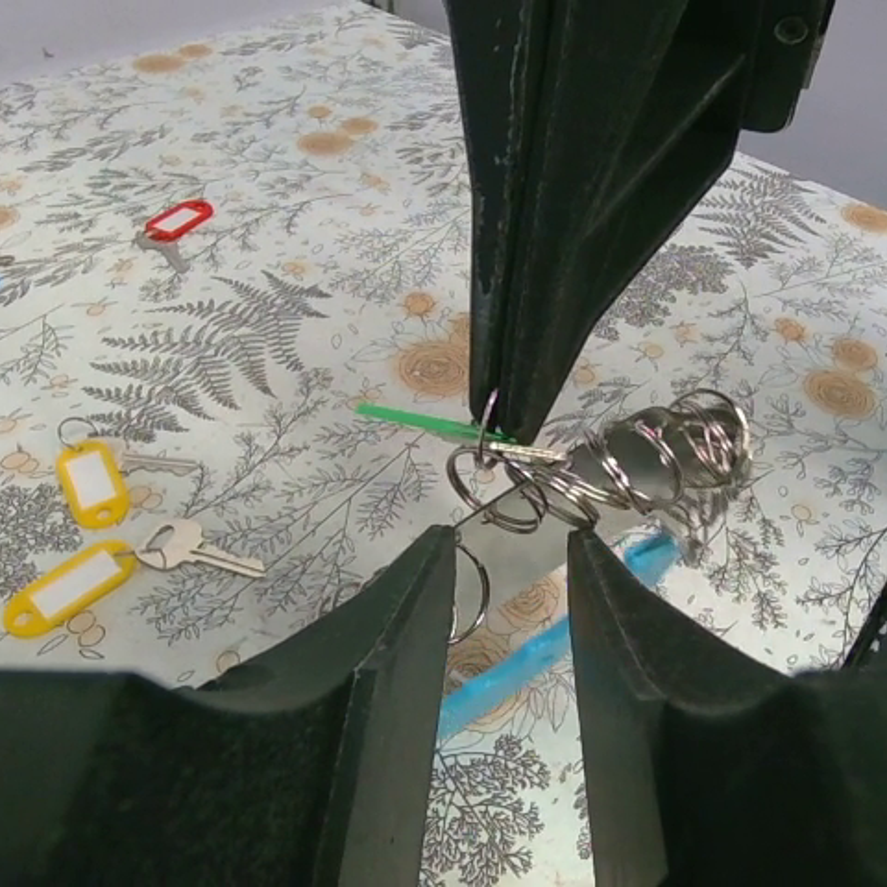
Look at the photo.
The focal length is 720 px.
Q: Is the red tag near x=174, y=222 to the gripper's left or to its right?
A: left
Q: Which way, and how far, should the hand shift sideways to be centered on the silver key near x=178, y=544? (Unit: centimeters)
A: left by 13.7
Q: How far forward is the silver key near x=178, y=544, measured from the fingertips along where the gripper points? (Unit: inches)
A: 3.0
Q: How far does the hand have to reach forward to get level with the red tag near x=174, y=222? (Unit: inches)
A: 12.3
